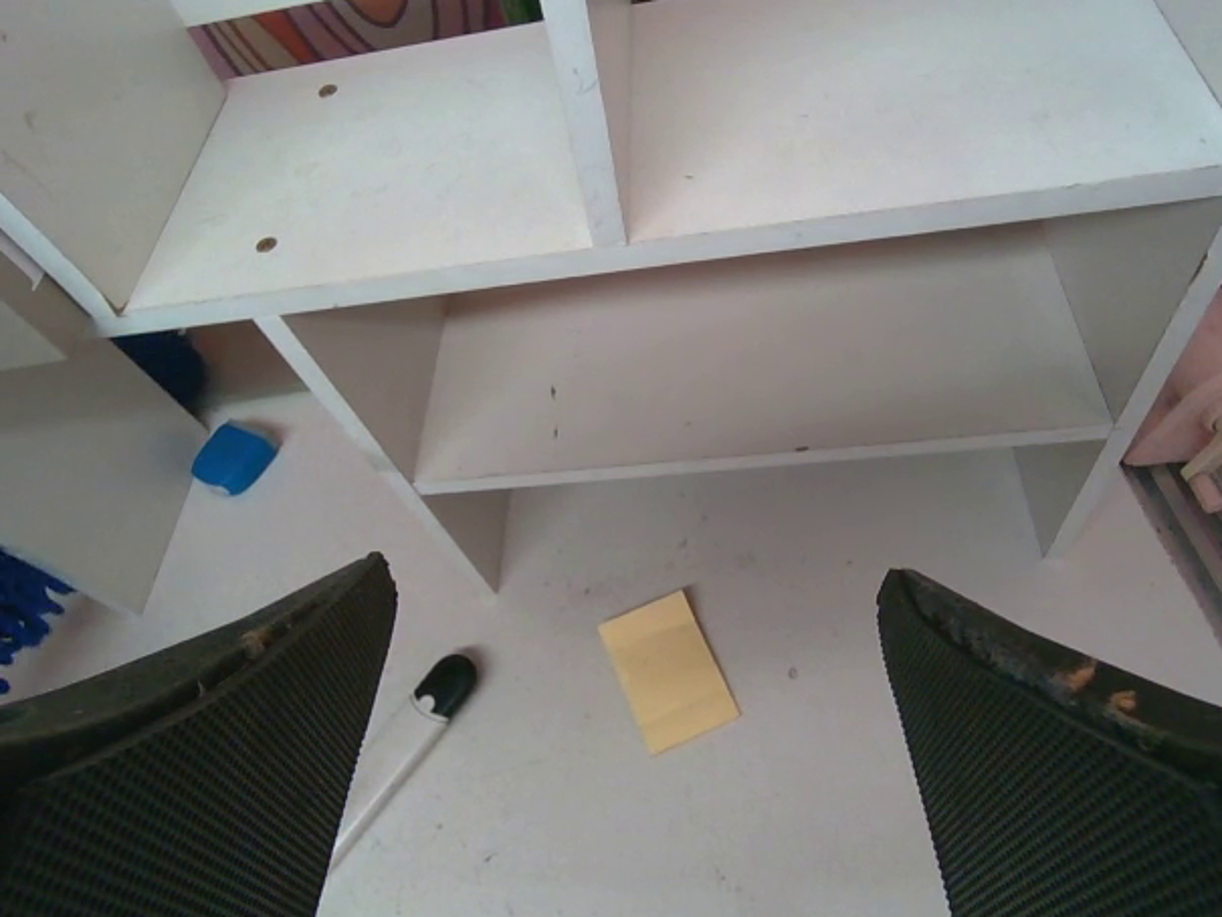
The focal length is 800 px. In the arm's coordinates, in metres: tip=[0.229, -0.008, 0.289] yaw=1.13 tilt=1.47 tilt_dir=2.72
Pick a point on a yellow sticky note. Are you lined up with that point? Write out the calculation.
Yellow sticky note: at (679, 699)
Going straight down, the gripper lands at: (748, 849)
Offset right in the image ~ -0.032 m
Offset up in the image ~ 0.073 m
Image right, in the arm's axes = (cos(yaw), sin(yaw)) = (cos(1.13), sin(1.13)) = (0.427, 0.904)
Image up, in the arm's axes = (-sin(yaw), cos(yaw)) = (-0.904, 0.427)
Move = offset right * image right + offset up * image up = -0.032 * (0.427, 0.904) + 0.073 * (-0.904, 0.427) = (-0.080, 0.002) m
Goal = tip + move = (0.229, -0.008) + (-0.080, 0.002) = (0.149, -0.006) m
Length of the move = sqrt((-0.080)**2 + 0.002**2) = 0.080 m
Lined up (within 0.02 m)? 0.080 >= 0.02, so no
